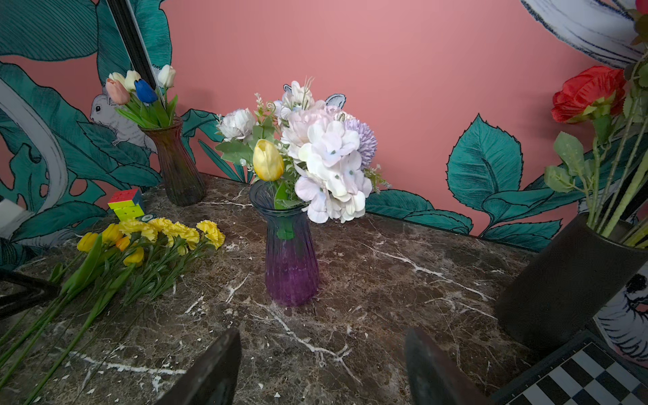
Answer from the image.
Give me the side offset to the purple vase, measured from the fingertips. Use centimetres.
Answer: 5.0cm to the left.
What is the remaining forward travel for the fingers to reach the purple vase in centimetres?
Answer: 23.0cm.
